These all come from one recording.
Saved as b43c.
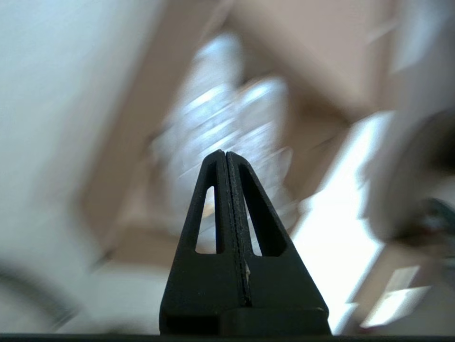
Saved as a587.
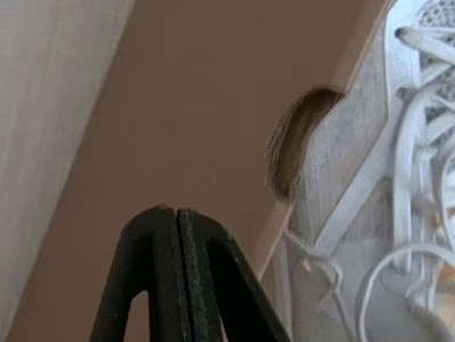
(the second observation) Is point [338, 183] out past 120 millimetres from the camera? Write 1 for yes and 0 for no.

1

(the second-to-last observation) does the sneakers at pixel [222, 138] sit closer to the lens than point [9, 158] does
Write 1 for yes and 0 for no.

0

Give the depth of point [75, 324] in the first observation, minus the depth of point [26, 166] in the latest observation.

203 millimetres

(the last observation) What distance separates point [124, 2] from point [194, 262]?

187 millimetres

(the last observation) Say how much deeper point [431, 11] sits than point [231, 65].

52 millimetres

